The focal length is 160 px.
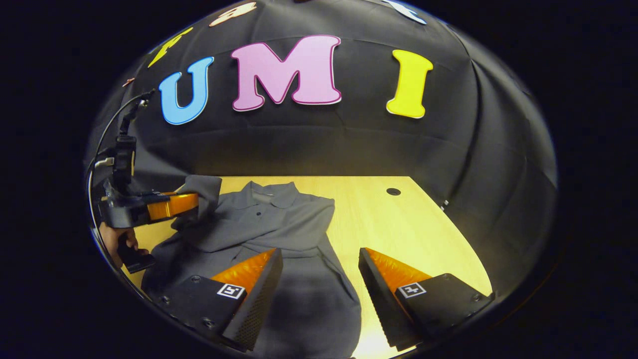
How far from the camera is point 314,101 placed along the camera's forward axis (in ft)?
1.45

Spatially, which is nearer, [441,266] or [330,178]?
[441,266]

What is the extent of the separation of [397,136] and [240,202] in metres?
0.62

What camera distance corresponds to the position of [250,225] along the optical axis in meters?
0.39

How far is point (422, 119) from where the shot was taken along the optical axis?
45.8 centimetres

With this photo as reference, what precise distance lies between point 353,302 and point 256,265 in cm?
17.9

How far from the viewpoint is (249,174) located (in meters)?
0.66

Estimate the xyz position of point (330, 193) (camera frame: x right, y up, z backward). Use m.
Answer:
(0.038, -0.039, -0.554)

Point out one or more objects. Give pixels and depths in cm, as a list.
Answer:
- counter (399,219): 41.0 cm

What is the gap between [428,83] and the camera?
0.35 metres

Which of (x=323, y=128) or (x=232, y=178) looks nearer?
(x=323, y=128)

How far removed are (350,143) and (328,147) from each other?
0.271ft

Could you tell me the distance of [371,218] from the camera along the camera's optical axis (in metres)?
0.43

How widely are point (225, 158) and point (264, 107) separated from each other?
0.985ft

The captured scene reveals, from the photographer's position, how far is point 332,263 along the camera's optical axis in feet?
0.82

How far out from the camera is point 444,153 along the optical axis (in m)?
0.53

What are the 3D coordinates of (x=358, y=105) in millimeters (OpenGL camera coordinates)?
(123, 284, -449)

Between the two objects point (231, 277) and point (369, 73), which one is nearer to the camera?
point (231, 277)
